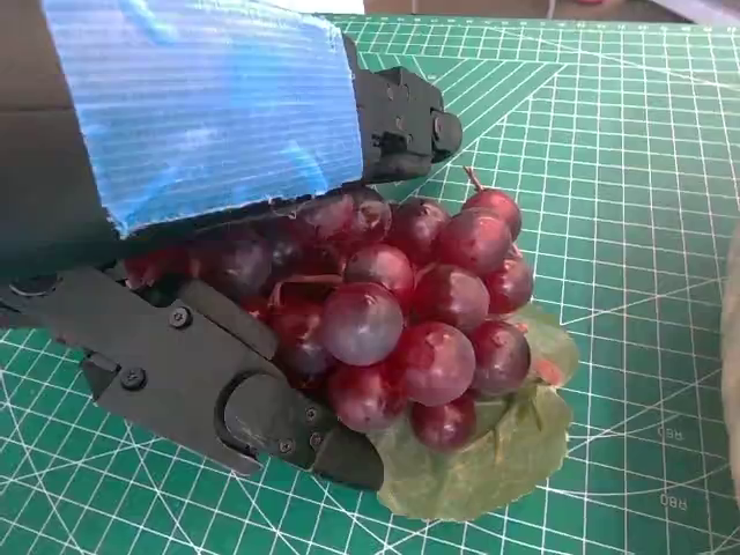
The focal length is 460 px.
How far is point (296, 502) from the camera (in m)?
0.121
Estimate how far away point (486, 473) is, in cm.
11.3
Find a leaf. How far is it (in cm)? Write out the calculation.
Position in the image: (510, 457)
Opposite edges: (385, 481), (565, 438)
Span in pixels = sqrt((565 - 385)**2 + (481 - 438)**2) = 185 px
True span ~ 4.7 cm
Distance from the camera = focal length * true span / span in pixels = 460 * 4.7 / 185 = 11.7 cm
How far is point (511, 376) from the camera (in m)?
0.105
